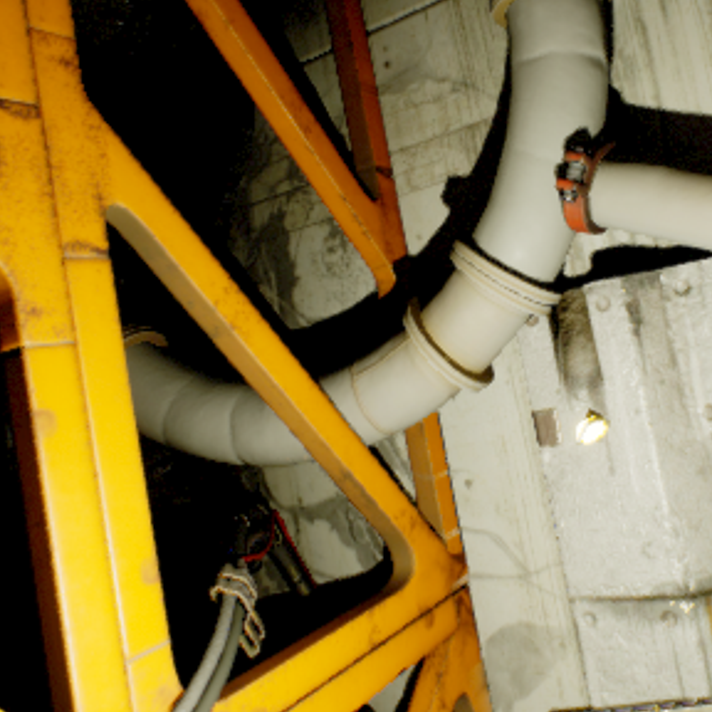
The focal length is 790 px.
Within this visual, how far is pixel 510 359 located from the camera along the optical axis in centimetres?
466

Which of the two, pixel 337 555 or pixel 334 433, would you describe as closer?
pixel 334 433

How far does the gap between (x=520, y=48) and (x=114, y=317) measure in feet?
7.40

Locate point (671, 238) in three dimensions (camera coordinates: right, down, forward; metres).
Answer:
(1.49, -0.55, 3.52)

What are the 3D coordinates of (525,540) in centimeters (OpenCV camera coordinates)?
(103, 108, 472)

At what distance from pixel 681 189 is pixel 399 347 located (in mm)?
1637

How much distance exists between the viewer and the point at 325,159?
452 centimetres

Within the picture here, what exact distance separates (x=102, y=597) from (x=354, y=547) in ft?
8.56

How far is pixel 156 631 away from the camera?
3.27m

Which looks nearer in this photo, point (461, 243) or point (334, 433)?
point (461, 243)

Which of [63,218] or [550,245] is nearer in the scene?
[63,218]

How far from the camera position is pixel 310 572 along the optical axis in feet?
19.0

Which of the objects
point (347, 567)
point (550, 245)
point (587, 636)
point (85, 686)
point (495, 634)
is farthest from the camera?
point (347, 567)

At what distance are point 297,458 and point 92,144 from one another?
2.07 meters

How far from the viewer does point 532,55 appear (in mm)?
3662

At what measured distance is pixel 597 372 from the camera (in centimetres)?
392

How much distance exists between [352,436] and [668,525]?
1677mm

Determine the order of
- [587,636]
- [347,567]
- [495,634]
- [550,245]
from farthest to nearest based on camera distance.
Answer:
1. [347,567]
2. [495,634]
3. [587,636]
4. [550,245]

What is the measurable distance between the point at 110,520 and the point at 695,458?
103 inches

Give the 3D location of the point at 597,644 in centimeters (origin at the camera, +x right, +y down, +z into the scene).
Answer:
(124, 146, 405)

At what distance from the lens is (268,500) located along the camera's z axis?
5.99 meters

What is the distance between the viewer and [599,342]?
3.87 metres

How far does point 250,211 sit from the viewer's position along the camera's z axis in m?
5.84
